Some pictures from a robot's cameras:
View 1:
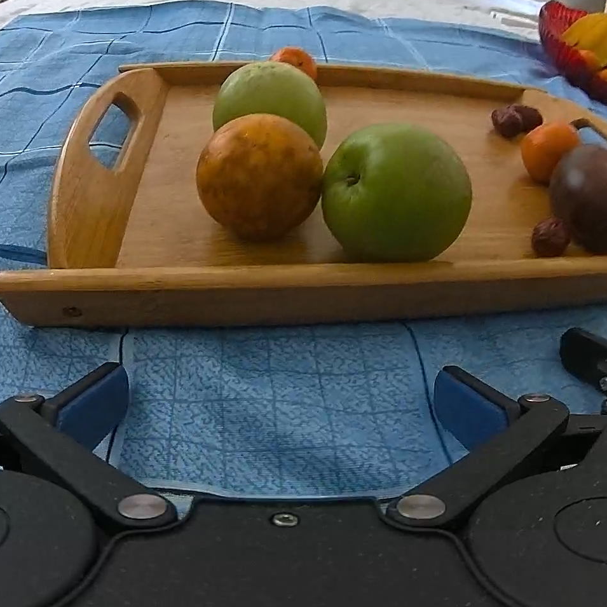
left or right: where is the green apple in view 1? right
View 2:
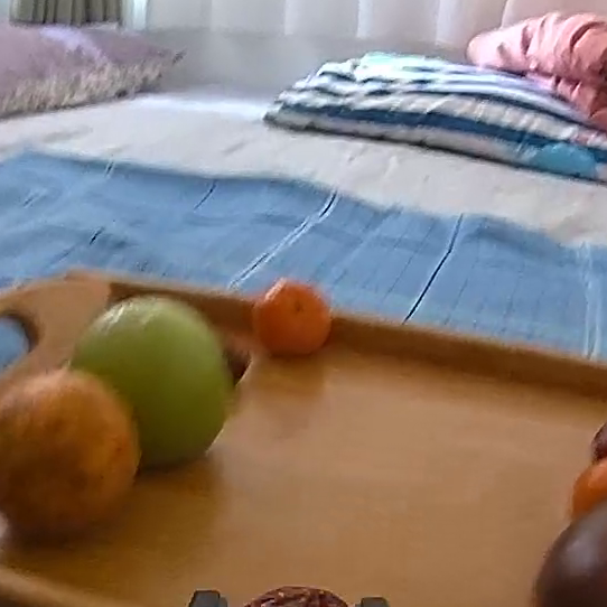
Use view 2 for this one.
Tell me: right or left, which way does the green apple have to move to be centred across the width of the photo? right
